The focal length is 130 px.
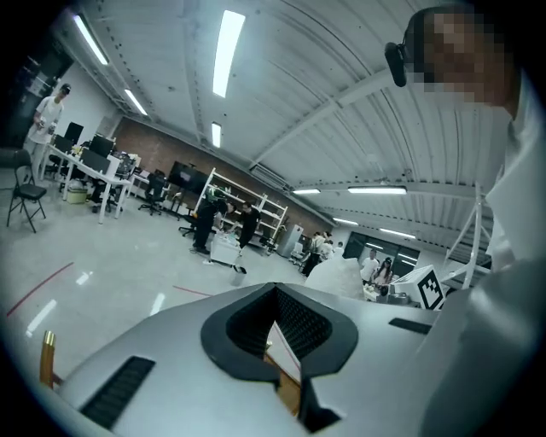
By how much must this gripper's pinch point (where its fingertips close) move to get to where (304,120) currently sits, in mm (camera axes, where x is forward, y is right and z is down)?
(1480, 462, -1536)

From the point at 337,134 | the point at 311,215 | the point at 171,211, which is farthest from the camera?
the point at 311,215

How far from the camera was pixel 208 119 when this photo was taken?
97.12 inches

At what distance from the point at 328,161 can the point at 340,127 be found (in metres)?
0.989

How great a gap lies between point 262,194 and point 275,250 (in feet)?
8.110

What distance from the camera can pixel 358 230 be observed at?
14.585ft

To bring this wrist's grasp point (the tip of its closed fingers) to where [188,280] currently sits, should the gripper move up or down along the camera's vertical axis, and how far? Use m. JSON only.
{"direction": "down", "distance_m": 0.726}

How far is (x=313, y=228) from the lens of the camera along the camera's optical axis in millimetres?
5900

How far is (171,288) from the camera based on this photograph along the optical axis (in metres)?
1.145

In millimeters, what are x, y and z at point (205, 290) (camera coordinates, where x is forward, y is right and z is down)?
(1427, -869, 890)

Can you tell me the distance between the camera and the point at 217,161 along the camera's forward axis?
409.8 cm

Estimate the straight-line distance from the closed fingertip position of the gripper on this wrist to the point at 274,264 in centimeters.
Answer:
402.8

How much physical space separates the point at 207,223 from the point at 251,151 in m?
2.492

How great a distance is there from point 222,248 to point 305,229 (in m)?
4.233

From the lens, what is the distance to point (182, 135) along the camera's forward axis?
3338 mm

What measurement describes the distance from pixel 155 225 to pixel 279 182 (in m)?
4.000

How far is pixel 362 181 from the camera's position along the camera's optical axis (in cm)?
256.6

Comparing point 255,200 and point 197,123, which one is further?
point 255,200

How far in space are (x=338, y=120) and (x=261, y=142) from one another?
1933 mm

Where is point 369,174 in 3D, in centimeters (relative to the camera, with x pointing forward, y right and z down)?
(221.7, 199.9, -96.8)

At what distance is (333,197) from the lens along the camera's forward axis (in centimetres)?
409.9

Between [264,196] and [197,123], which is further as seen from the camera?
[264,196]

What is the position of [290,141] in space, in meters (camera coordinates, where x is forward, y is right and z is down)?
(2.416, 0.362, -1.665)

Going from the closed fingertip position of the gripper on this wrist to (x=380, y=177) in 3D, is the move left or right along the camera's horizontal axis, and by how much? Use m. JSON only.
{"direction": "right", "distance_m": 2.144}

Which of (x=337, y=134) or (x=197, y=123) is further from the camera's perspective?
(x=197, y=123)

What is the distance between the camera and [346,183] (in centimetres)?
295.3

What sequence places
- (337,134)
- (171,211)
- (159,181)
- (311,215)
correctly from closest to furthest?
(337,134)
(159,181)
(171,211)
(311,215)
